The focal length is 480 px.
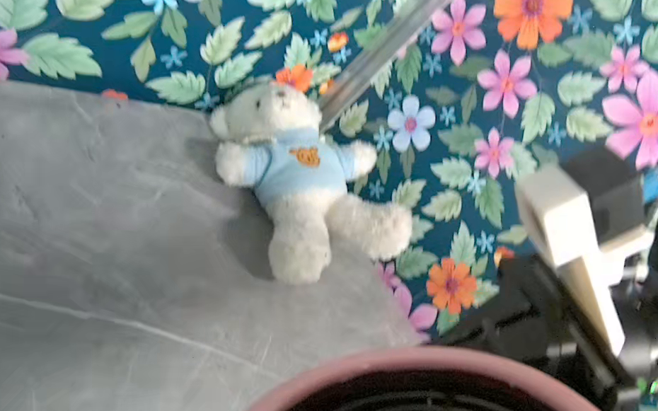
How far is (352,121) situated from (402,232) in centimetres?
32.7

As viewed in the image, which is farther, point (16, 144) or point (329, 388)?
point (16, 144)

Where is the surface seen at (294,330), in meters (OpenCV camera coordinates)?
(-0.034, 0.133, 0.563)

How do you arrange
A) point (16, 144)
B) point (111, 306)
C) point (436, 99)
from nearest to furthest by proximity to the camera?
point (111, 306) < point (16, 144) < point (436, 99)

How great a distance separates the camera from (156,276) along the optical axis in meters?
0.486

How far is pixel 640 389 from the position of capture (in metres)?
0.212

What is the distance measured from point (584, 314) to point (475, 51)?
24.05 inches

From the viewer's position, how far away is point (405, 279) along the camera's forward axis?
829 mm

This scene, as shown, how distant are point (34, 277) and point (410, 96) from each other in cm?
57.7

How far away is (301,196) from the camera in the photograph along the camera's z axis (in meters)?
0.612

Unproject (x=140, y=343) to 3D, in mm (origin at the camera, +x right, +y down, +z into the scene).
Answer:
(-148, 106, 433)

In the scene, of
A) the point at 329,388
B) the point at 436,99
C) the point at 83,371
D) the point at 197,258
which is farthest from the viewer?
the point at 436,99

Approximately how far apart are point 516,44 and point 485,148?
15.9 cm

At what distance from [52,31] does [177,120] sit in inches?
6.74

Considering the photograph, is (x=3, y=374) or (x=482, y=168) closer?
(x=3, y=374)

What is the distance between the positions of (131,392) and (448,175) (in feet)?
1.773

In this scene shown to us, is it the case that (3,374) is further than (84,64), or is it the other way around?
(84,64)

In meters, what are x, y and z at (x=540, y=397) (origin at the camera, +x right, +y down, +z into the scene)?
(0.036, 0.030, 0.074)

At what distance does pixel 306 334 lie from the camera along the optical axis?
0.569 m

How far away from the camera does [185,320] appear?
0.476m

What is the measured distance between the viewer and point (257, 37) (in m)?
0.651

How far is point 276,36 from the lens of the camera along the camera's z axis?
668 mm

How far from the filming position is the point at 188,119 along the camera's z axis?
677mm
